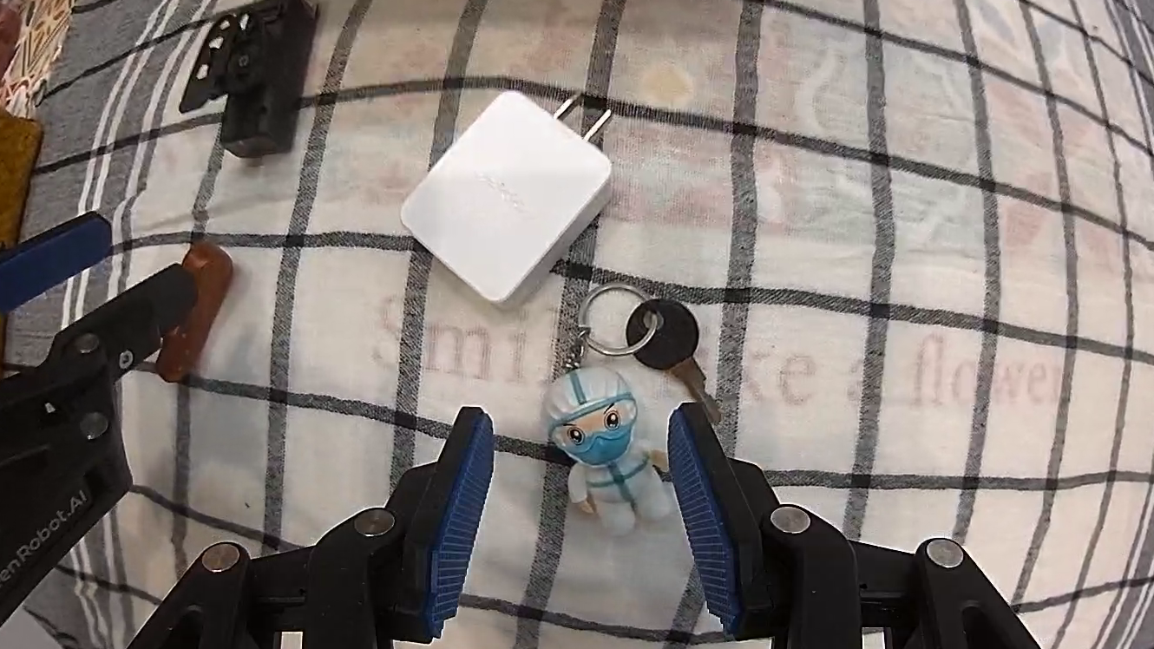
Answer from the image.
**Question:** Tapping the checked cloth near x=928, y=180 on its left edge sends it which way, toward the centre or away from the centre of the image?
**Answer:** away from the centre

**Question:** The checked cloth near x=928, y=180 should sit in the middle of the final image. Trimming is not allowed, only adding canvas: which side, right or left?
**Answer:** right

